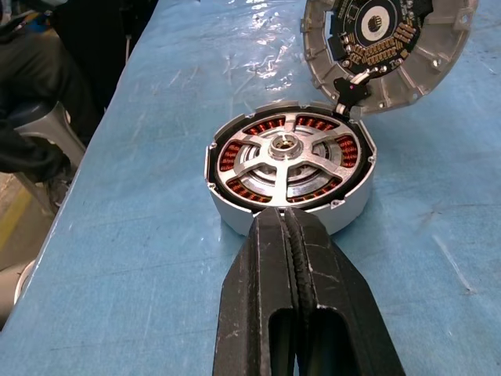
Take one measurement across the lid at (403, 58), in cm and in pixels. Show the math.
Actual size ≈ 7.9 cm
Edge pixels: (305, 58), (457, 58)
Size in pixels = 457 - 305 = 152 px
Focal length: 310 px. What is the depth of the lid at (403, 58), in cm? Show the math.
Depth = focal length × actual size / size in pixels = 310 × 7.9 / 152 = 16.1 cm
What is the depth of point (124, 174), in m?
0.24
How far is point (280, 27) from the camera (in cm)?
37.4
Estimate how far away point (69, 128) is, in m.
1.06
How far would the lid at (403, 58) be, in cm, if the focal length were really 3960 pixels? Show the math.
Depth = focal length × actual size / size in pixels = 3960 × 7.9 / 152 = 205.8 cm
